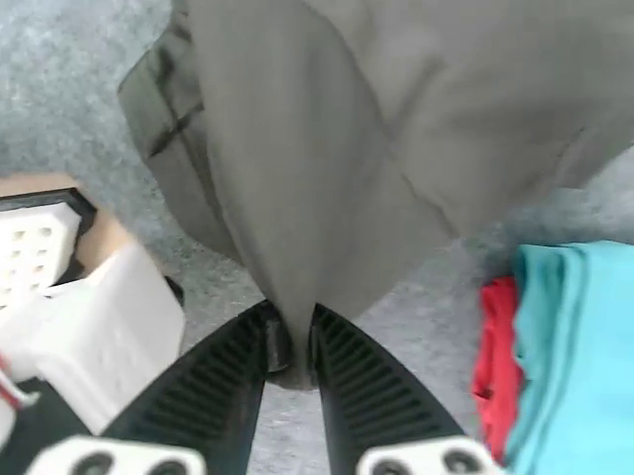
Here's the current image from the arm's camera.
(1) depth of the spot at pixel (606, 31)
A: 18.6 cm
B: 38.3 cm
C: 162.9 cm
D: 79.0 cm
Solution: A: 18.6 cm
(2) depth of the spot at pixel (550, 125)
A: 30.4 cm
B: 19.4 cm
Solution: B: 19.4 cm
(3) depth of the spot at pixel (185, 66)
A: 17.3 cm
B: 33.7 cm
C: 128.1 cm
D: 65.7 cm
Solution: A: 17.3 cm
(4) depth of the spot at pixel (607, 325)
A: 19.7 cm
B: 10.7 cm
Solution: A: 19.7 cm
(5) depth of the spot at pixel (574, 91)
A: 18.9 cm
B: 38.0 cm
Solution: A: 18.9 cm
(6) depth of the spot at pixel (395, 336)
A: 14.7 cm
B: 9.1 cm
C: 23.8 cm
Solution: C: 23.8 cm
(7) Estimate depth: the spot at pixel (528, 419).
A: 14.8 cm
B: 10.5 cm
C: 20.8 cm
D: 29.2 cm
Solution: C: 20.8 cm
